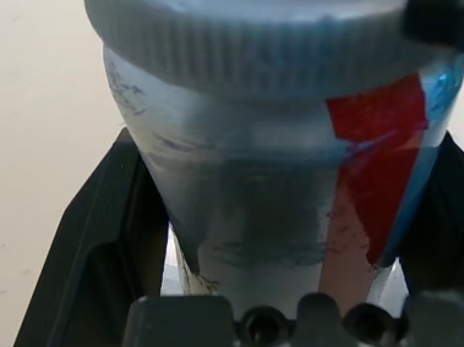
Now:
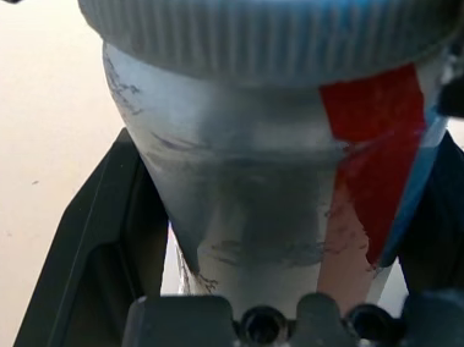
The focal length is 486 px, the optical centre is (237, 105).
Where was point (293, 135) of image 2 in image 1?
moved
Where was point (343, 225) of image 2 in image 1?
on the gripper
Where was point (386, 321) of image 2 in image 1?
on the gripper
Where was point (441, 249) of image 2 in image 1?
on the gripper
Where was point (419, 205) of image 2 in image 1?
on the gripper
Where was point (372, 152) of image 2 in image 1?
on the gripper
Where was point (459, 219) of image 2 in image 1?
on the gripper
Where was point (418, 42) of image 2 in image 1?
on the gripper
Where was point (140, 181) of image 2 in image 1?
on the gripper
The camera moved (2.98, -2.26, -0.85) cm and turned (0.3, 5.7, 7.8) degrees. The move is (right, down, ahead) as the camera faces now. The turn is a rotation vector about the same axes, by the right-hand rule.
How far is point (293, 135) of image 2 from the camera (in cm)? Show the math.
In image 1: it moved, so can't triangulate
Estimated depth ≈ 6.1 cm
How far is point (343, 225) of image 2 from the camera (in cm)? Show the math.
In image 1: it moves with the camera, so can't triangulate
Estimated depth ≈ 7.6 cm
